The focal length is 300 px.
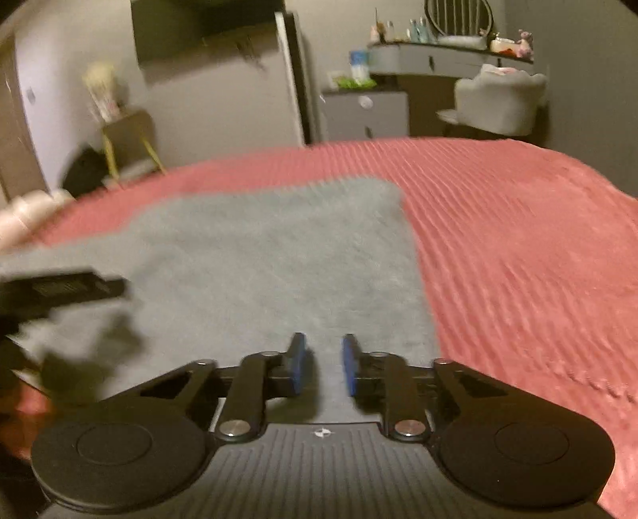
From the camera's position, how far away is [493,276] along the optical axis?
23.5cm

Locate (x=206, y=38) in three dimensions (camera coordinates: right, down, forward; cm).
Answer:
(-68.5, -135.9, 120.9)

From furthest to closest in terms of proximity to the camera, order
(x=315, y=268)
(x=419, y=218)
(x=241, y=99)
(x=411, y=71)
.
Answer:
(x=241, y=99), (x=411, y=71), (x=419, y=218), (x=315, y=268)

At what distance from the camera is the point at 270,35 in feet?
4.211

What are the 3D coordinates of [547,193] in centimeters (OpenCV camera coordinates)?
(32.5, -11.8, 33.4)

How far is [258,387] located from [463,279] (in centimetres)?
21.3

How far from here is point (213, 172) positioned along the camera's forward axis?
537 millimetres

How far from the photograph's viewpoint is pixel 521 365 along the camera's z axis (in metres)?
0.167

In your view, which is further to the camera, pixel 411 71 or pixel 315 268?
pixel 411 71

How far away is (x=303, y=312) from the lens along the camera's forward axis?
16.6 cm

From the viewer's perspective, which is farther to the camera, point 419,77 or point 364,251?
point 419,77

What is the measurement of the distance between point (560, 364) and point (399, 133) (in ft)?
4.428

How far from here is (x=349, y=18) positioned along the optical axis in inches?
45.57

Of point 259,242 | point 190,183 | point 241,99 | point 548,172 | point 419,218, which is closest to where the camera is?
point 259,242

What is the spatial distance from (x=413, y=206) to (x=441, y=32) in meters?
1.555

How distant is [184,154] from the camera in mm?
1730

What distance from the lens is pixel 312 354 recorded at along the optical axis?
144 millimetres

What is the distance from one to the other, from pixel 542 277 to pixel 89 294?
0.362m

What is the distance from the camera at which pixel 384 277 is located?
0.178 meters

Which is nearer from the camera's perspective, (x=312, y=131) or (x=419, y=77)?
(x=419, y=77)

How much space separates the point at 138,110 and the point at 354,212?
2.075 m

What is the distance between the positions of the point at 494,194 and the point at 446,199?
77 millimetres

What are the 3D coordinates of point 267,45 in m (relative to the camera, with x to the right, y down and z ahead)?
(-0.337, -1.329, 1.326)
